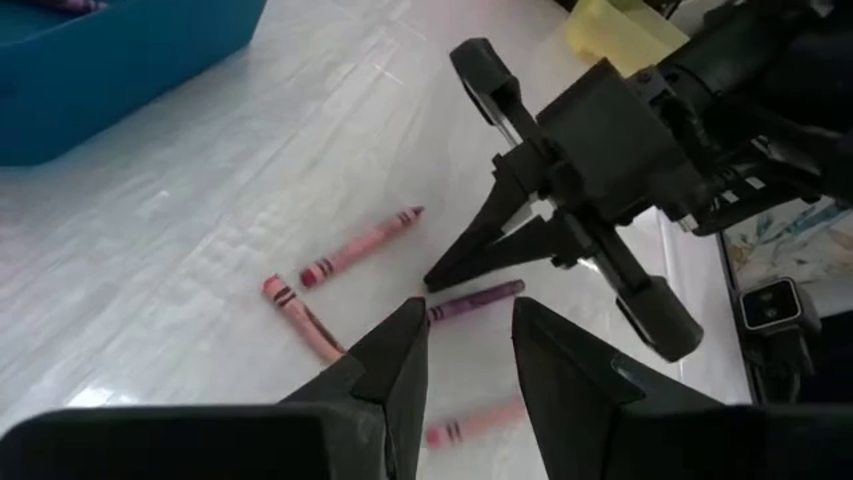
- Gripper vs the red crayon at (x=448, y=432) in the camera picture: move up or move down to point straight at it?
[a] down
[b] up
- a
- I need the approach-axis distance from the fingertips to the purple crayon at (x=460, y=306).
[a] 3.1 inches
[b] 4.8 inches
- b
- Let me know the depth of the red crayon at (x=448, y=432).
[a] 22.2 inches
[b] 15.8 inches
[c] 8.0 inches
[d] 11.3 inches
- c
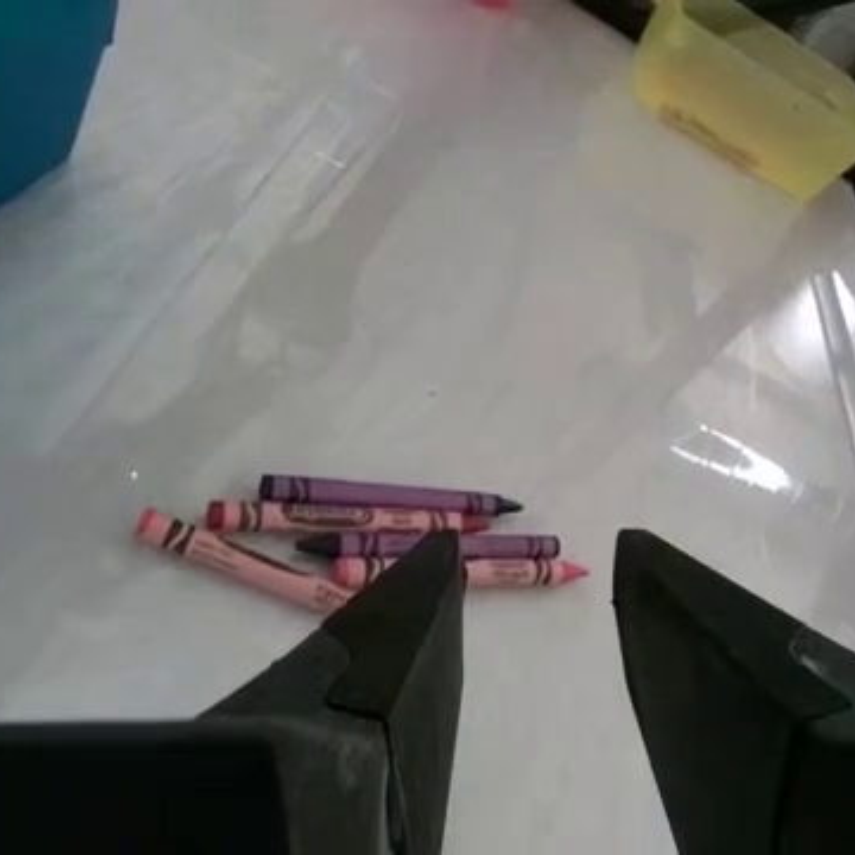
- I need the approach-axis distance from the fingertips to the red crayon at (x=231, y=514).
[a] 1.9 inches
[b] 4.0 inches
- b
- Let me know the depth of the purple crayon at (x=495, y=547).
[a] 17.1 inches
[b] 10.1 inches
- b
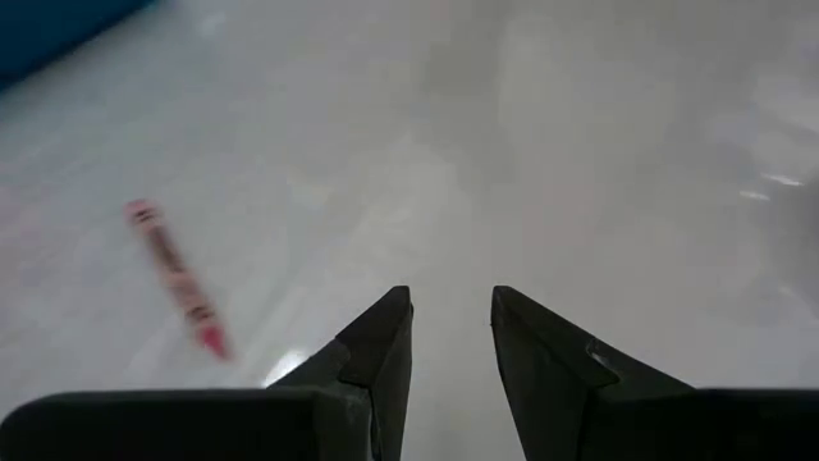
- I need the approach-axis distance from the fingertips to the red crayon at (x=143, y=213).
[a] 3.7 inches
[b] 5.3 inches
[c] 2.7 inches
- a
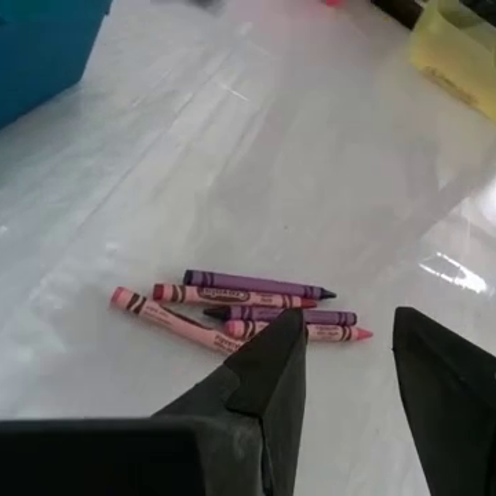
- I need the approach-axis distance from the fingertips to the red crayon at (x=171, y=294).
[a] 2.0 inches
[b] 0.5 inches
[c] 3.9 inches
[d] 1.0 inches
- c
